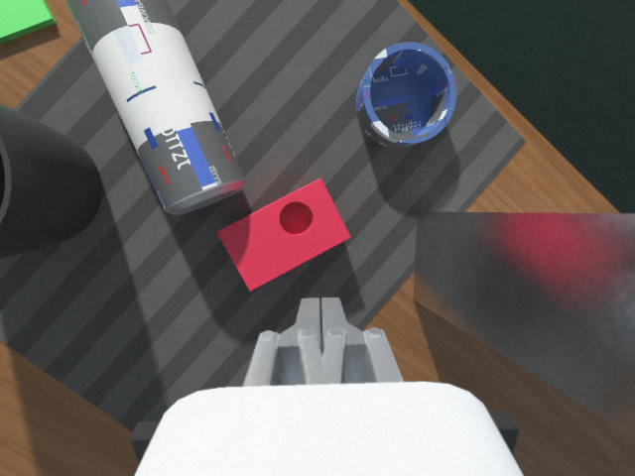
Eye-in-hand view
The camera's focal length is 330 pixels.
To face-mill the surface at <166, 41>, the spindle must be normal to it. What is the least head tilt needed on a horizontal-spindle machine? About 48°
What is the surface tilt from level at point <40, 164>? About 89°
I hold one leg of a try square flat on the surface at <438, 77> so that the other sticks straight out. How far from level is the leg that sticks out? About 3°
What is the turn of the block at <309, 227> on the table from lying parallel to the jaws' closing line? About 26°
